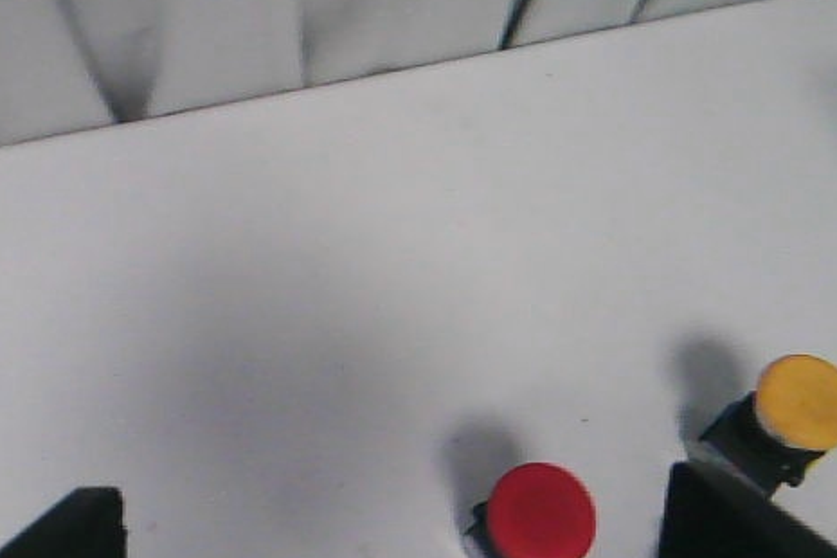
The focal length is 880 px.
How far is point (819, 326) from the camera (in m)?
0.44
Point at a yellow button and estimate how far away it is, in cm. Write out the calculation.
Pixel: (805, 400)
Edges: (803, 447), (813, 357)
Apparent span = sqrt((813 - 803)**2 + (447 - 357)**2) = 91 px
True span ~ 3.6 cm
Distance = focal length * true span / apparent span = 880 * 3.6 / 91 = 34.8 cm
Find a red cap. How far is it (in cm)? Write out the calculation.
Pixel: (542, 512)
Edges: (503, 555), (578, 480)
Apparent span = sqrt((578 - 503)**2 + (555 - 480)**2) = 106 px
True span ~ 3.6 cm
Distance = focal length * true span / apparent span = 880 * 3.6 / 106 = 29.9 cm
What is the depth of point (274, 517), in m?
0.38
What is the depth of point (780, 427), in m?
0.33
